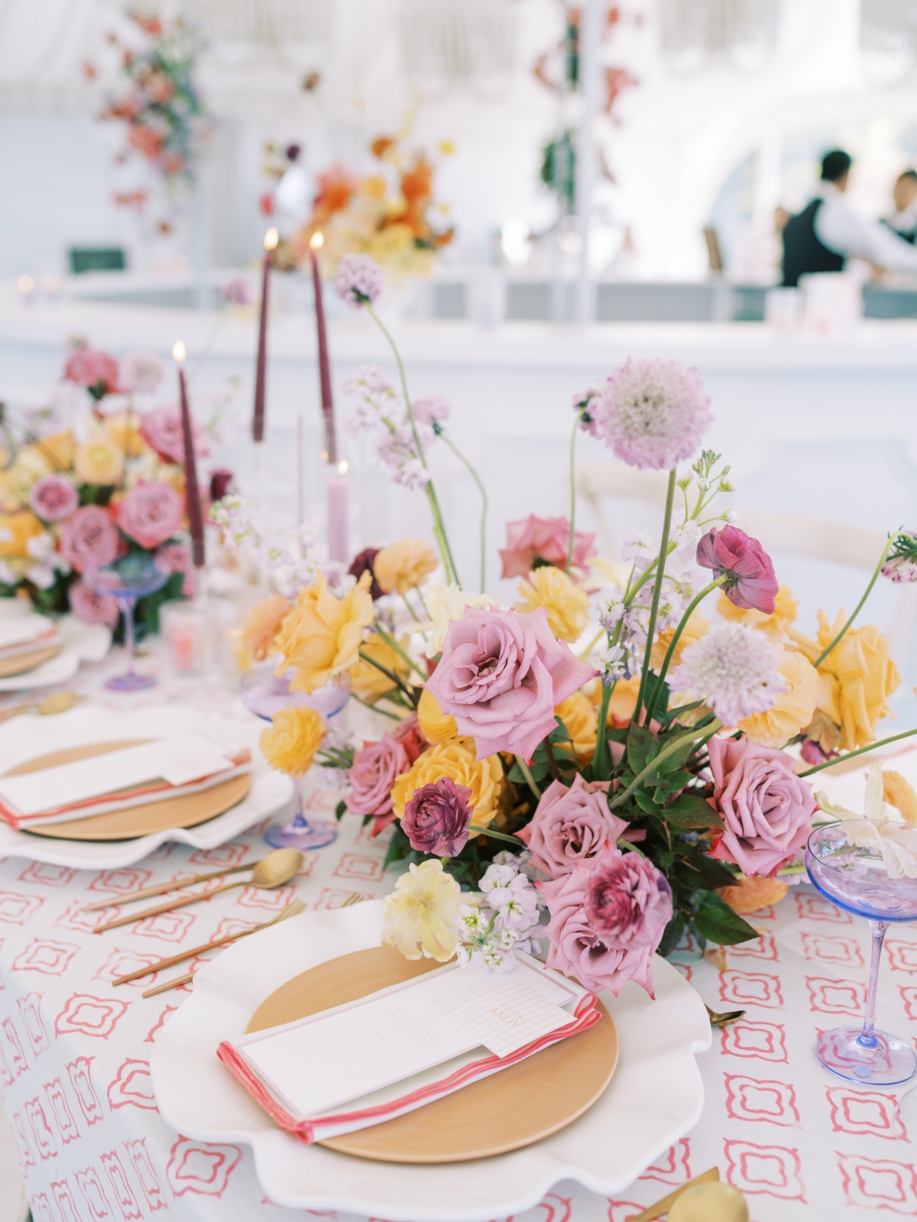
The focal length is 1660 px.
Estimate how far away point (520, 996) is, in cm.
125.3
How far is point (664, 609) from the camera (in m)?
1.250
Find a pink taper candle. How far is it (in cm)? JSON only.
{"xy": [189, 467], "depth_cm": 171.7}
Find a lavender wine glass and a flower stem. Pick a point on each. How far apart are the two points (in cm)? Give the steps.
Lavender wine glass: pixel (267, 707), depth ≈ 152.8 cm
Flower stem: pixel (422, 456), depth ≈ 144.5 cm
Difference in the image plane ≈ 26.6 cm
Depth difference = 152.8 − 144.5 = 8.3 cm
Total distance = √(difference in the image plane² + depth difference²) = √(26.6² + 8.3²) = 27.9 cm
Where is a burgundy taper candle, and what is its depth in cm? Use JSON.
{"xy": [324, 351], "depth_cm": 164.9}
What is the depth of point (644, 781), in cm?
127.3
